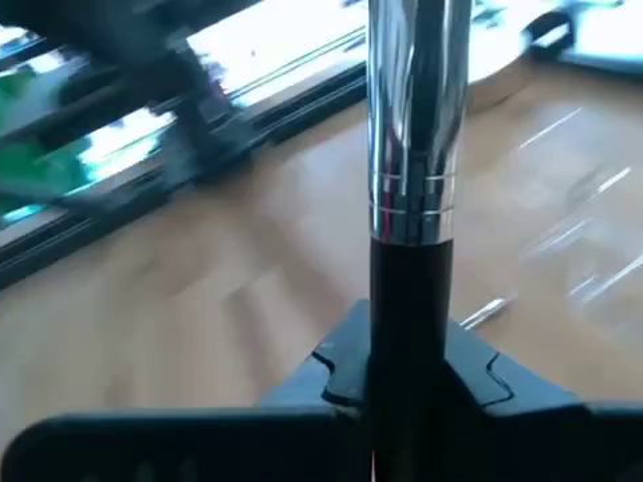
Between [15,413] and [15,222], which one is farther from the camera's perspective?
[15,222]

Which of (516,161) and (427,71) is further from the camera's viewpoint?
(516,161)

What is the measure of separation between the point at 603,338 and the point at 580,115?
23.6 centimetres

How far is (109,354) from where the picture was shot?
36.6 centimetres

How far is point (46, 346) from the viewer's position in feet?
1.337

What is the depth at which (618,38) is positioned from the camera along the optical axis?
1.414 feet

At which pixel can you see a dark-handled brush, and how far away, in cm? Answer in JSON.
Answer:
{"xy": [417, 121], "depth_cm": 6.4}

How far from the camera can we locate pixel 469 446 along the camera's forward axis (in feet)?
0.201

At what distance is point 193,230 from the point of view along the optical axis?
1.529 ft

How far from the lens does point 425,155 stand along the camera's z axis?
66mm

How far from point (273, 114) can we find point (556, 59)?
34.0 cm

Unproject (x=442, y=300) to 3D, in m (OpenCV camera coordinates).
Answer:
(0.021, 0.010, 0.073)

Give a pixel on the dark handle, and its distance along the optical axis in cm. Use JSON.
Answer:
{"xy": [403, 301], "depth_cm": 7.1}

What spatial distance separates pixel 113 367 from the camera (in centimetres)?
35.2

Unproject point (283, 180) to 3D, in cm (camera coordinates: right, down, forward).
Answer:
(-4.0, -6.6, 47.9)

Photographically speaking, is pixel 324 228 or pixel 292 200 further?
pixel 292 200

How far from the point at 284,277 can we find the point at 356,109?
0.928 feet

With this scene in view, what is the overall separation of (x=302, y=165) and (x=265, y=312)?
20.7 centimetres

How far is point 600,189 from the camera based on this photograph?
0.299m
